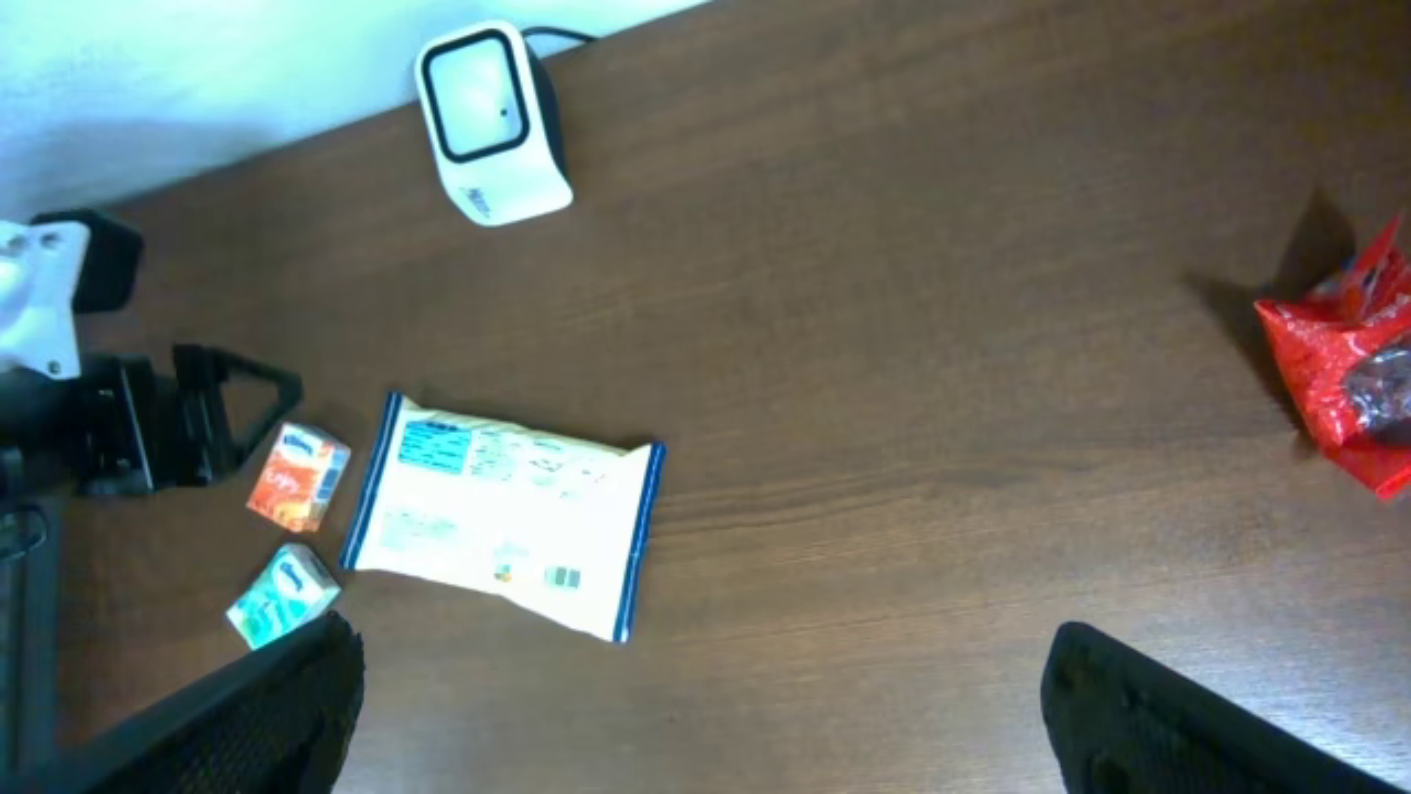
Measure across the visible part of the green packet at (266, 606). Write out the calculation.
Physical size ≈ 8.0 cm
Edge pixels: (236, 630), (320, 565)
Apparent size = √((320 - 236)² + (630 - 565)²) = 106 px
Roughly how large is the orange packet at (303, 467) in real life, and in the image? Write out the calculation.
Physical size ≈ 7.8 cm
Edge pixels: (279, 522), (320, 432)
Apparent size = √((320 - 279)² + (522 - 432)²) = 99 px
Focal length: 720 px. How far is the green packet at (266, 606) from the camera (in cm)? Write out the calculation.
Distance = focal length · physical size / apparent size = 720 · 8.0 / 106 = 54.3 cm
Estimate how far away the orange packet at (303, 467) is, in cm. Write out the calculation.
Distance = focal length · physical size / apparent size = 720 · 7.8 / 99 = 56.7 cm
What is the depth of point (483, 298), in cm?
58.1
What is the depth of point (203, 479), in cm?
34.6
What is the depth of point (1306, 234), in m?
0.45
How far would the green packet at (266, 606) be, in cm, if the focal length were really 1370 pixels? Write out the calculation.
Distance = focal length · physical size / apparent size = 1370 · 8.0 / 106 = 103.4 cm
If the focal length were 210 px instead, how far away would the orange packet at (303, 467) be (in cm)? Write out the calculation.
Distance = focal length · physical size / apparent size = 210 · 7.8 / 99 = 16.5 cm
